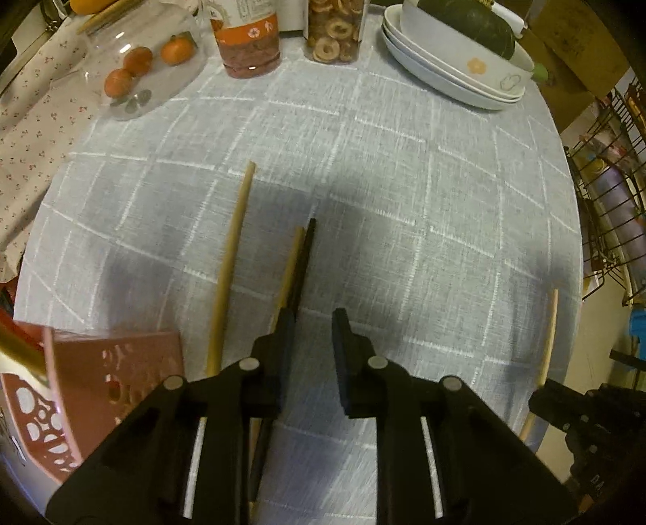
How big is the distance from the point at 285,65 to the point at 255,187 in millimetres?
142

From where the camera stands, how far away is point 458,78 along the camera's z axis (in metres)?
0.143

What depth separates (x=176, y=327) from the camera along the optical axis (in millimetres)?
133

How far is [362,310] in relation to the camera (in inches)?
5.41

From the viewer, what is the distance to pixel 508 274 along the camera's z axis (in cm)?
14.2

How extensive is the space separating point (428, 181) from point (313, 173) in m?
0.082

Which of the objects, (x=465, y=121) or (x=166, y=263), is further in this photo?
(x=465, y=121)

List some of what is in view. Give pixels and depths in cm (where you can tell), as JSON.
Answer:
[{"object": "longer wooden chopstick", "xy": [230, 263], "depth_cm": 14.2}, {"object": "black chopstick", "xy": [304, 259], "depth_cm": 14.4}, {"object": "pink utensil holder", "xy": [93, 388]}, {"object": "grey checked tablecloth", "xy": [404, 210], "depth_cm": 15.2}]

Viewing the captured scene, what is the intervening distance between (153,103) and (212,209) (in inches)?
6.24

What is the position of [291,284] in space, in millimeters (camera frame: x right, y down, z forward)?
(-12, 16, 140)

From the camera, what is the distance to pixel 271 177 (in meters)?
0.156

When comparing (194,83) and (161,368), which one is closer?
(161,368)

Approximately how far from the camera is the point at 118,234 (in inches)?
5.75

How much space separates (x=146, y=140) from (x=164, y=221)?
0.092m

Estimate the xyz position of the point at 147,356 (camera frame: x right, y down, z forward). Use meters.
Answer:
(-0.081, 0.050, 0.096)

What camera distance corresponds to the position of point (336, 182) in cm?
15.5

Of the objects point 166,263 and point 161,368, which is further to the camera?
point 166,263

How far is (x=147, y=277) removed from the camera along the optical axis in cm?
13.9
